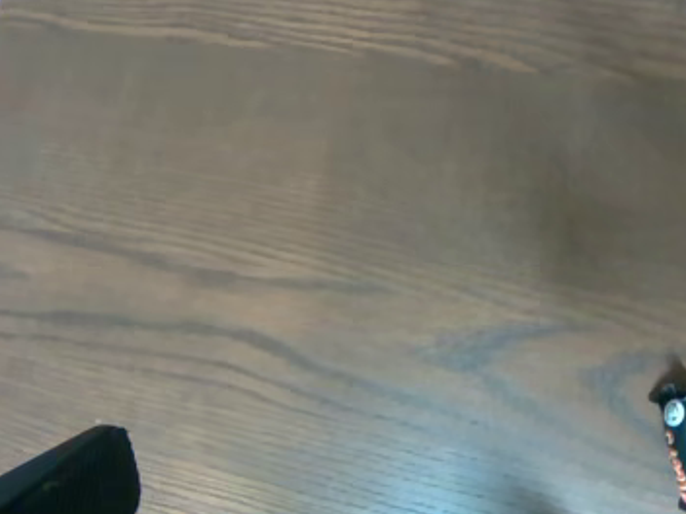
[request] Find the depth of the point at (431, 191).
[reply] 0.459 m
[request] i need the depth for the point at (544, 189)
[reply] 0.434 m
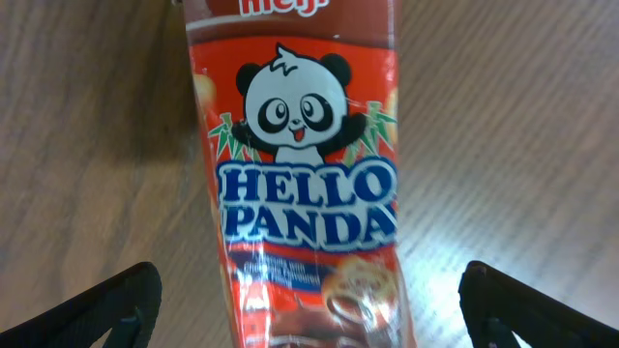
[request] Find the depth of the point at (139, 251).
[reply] 0.148 m
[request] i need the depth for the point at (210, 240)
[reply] 0.146 m
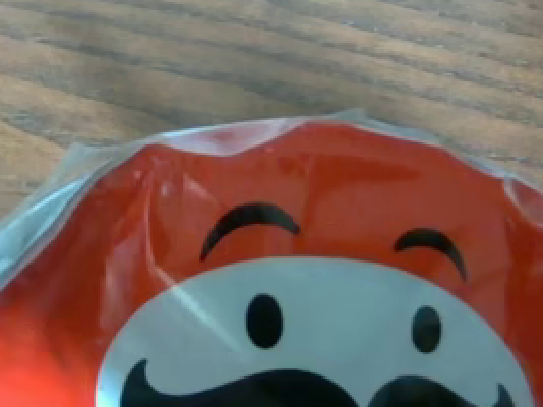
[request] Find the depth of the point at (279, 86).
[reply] 0.187 m
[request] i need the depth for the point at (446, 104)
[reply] 0.190 m
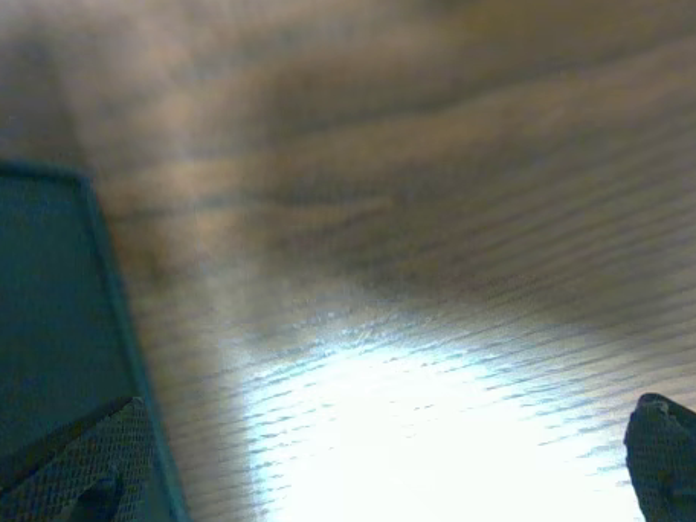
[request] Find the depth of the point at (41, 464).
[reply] 0.072 m
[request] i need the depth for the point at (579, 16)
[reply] 0.125 m
